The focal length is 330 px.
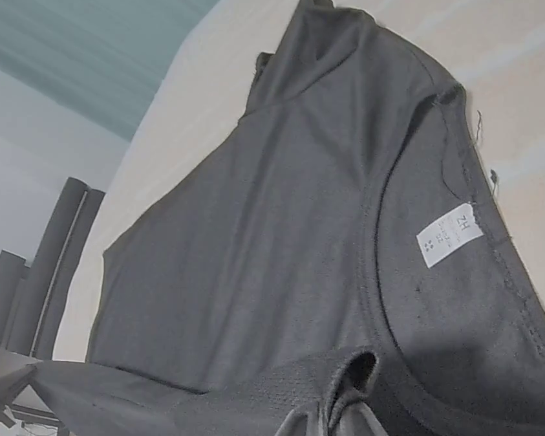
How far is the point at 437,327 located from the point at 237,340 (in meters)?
0.138

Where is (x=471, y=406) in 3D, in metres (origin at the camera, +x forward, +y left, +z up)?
(0.100, -0.072, -0.071)

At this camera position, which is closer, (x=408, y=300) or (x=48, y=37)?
(x=408, y=300)

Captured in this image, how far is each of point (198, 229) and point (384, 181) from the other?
215 millimetres

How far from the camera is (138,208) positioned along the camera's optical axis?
591 mm

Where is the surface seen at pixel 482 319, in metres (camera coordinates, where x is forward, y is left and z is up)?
(0.114, -0.083, -0.041)

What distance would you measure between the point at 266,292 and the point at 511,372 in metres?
0.155

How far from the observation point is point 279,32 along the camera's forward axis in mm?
446

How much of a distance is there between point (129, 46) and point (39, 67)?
2.461ft

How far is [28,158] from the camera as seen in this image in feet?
6.849

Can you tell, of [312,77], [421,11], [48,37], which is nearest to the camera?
[421,11]

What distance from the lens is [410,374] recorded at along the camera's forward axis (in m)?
0.125

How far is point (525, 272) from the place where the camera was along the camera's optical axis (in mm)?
109

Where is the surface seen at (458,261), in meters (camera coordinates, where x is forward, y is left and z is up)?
(0.133, -0.082, -0.019)

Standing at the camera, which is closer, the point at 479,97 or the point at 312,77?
the point at 479,97

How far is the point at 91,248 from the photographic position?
0.847 m

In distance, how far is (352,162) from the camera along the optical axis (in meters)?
0.211

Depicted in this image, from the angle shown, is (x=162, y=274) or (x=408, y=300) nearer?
(x=408, y=300)

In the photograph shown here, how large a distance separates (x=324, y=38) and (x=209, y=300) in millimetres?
258

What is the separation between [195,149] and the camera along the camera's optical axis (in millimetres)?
477

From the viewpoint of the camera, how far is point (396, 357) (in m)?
0.133

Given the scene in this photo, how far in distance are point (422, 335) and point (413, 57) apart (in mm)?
182

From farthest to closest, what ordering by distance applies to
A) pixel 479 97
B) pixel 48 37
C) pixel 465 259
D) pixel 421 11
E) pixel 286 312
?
pixel 48 37, pixel 421 11, pixel 286 312, pixel 479 97, pixel 465 259
